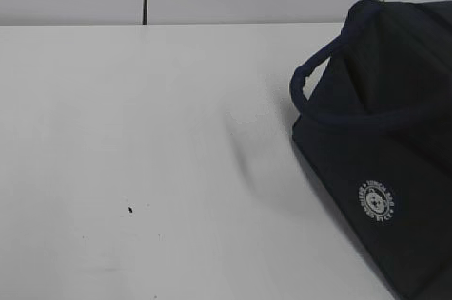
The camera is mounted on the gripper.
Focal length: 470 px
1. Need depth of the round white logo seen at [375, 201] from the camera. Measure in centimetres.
37.6 cm
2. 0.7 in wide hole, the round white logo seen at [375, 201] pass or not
no
